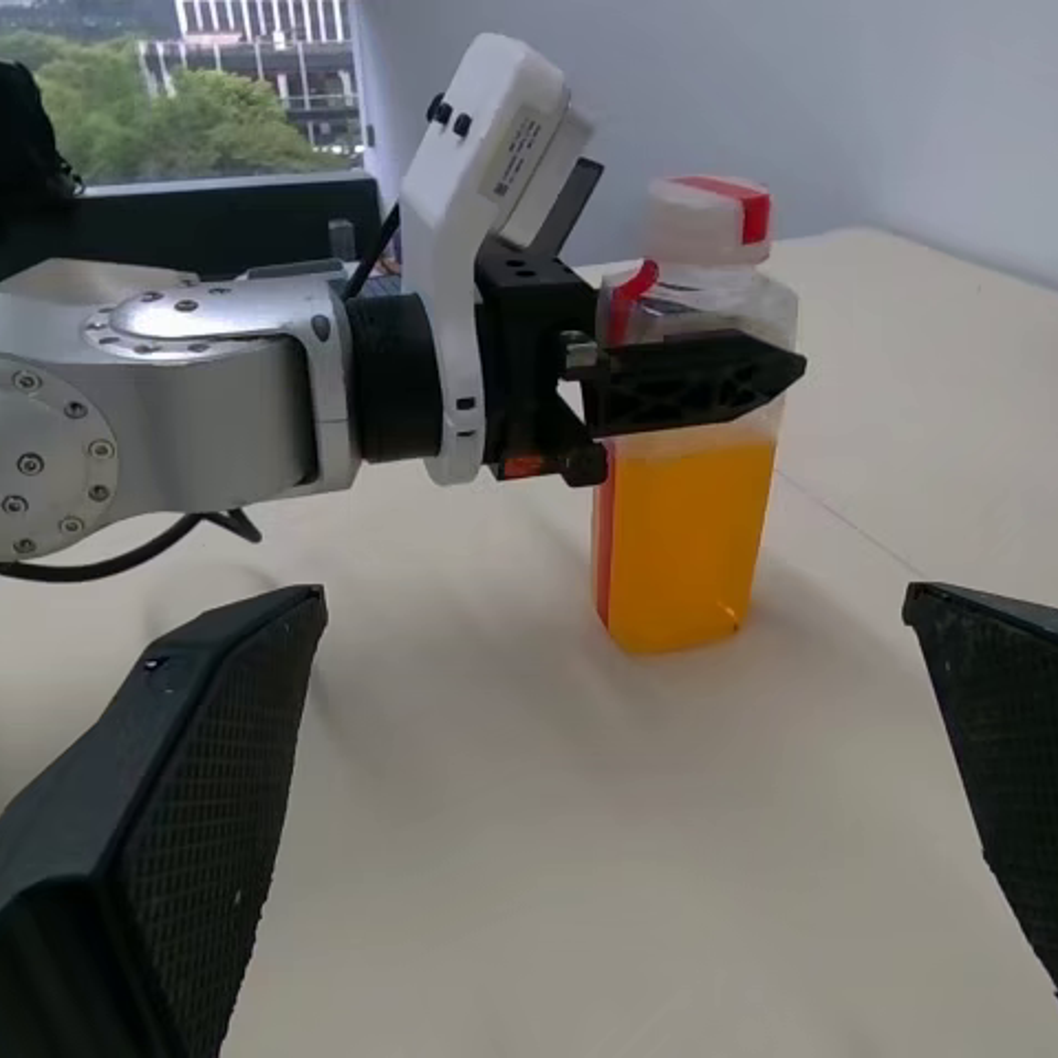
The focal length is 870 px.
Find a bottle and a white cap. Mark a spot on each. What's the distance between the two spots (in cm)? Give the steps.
Bottle: at (679, 505), depth ≈ 29.2 cm
White cap: at (708, 221), depth ≈ 25.2 cm
Gap in the image plane ≈ 8.2 cm
Depth gap = 29.2 - 25.2 = 4.0 cm
Total distance = √(gap in the image plane² + depth gap²) = √(8.2² + 4.0²) = 9.1 cm
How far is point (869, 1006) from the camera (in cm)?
20.3
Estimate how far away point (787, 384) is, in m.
0.274
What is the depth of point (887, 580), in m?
0.350
